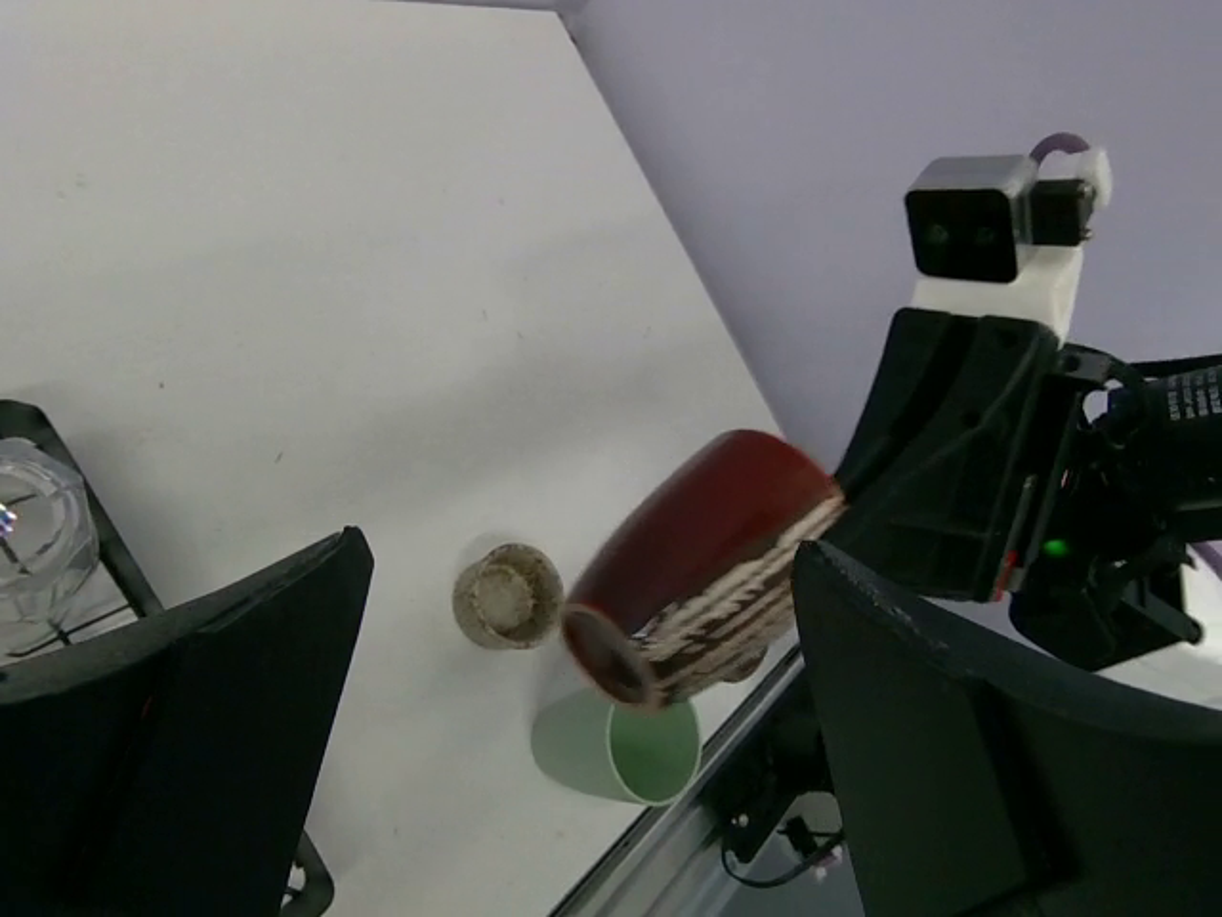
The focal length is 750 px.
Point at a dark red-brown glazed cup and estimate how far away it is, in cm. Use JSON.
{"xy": [680, 602], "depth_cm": 21.1}
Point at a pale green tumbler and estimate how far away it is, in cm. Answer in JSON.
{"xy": [604, 749], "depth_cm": 44.1}
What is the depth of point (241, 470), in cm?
46.2
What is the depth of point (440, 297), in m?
0.595
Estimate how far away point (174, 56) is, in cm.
51.8
